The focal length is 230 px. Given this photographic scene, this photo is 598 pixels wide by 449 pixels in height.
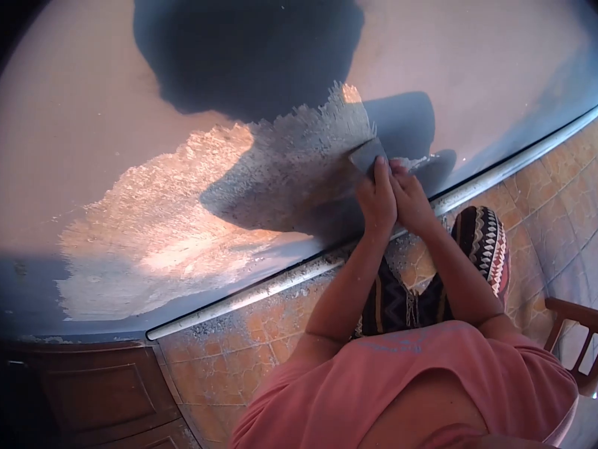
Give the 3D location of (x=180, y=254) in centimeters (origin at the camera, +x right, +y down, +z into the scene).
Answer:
(-25.5, 6.1, 44.2)

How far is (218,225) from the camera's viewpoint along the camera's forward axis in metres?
0.406

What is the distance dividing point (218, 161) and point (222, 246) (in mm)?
270

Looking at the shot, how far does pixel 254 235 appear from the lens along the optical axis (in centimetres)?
50.3

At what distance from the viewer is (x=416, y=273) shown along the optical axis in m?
0.734

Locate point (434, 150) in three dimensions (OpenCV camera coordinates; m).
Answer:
(0.293, -0.167, 0.422)

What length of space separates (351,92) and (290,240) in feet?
1.452

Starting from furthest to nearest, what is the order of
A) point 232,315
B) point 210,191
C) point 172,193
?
point 232,315, point 210,191, point 172,193

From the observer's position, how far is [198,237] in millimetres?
410

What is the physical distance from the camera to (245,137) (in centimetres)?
24.9

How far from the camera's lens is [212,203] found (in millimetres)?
339

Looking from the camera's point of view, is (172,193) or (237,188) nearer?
(172,193)

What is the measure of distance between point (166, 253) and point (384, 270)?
544 millimetres

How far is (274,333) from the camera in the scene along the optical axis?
882 millimetres

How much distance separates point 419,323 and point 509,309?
0.537 meters

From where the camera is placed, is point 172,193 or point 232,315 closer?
point 172,193

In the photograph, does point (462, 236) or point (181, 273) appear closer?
point (462, 236)

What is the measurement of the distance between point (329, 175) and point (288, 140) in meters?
0.139

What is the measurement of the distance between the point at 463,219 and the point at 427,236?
13.4 centimetres

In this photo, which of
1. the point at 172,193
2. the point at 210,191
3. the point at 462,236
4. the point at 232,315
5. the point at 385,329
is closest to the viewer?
the point at 172,193

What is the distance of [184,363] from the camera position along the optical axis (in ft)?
3.356

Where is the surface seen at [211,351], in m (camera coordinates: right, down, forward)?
(-0.459, 0.636, 0.976)

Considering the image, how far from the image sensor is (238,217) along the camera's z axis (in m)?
0.407
